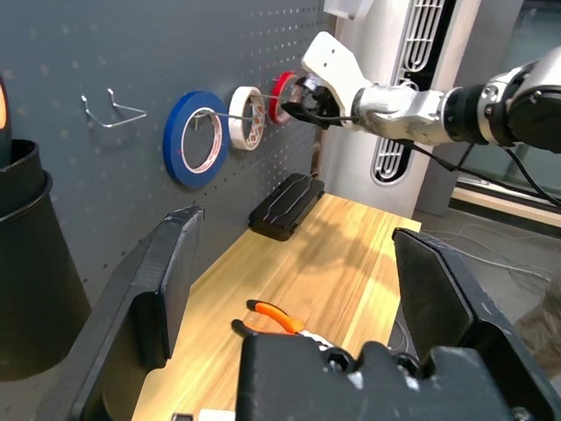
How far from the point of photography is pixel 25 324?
17.9 centimetres

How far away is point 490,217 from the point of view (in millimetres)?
2001

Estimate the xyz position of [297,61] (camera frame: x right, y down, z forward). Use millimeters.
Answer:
(34, -276, 630)

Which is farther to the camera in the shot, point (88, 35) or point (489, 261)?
point (489, 261)

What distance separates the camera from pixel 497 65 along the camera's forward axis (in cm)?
142.2

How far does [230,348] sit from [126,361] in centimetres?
39.2

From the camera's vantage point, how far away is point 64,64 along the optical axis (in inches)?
10.62

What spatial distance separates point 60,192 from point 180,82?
17.6cm

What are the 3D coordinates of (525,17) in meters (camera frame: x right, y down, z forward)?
(1.158, -0.915, 1.610)

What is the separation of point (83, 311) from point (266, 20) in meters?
0.472

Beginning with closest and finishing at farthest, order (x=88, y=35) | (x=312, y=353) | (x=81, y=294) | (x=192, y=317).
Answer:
(x=312, y=353) → (x=81, y=294) → (x=88, y=35) → (x=192, y=317)

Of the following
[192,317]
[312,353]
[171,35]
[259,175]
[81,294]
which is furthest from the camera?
[259,175]

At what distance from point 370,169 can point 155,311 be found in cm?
105.4

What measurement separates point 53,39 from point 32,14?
0.060 feet

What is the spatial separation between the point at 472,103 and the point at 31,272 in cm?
42.2

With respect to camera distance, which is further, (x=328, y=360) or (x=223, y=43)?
(x=223, y=43)

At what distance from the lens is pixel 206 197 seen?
0.477 m

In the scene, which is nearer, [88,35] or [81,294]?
[81,294]

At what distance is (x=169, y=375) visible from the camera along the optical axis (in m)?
0.416

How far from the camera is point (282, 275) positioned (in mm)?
550

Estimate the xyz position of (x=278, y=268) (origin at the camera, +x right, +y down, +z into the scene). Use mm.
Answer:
(-1, 91, 564)

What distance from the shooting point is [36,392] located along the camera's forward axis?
305 millimetres

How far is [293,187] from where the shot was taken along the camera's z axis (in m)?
0.715
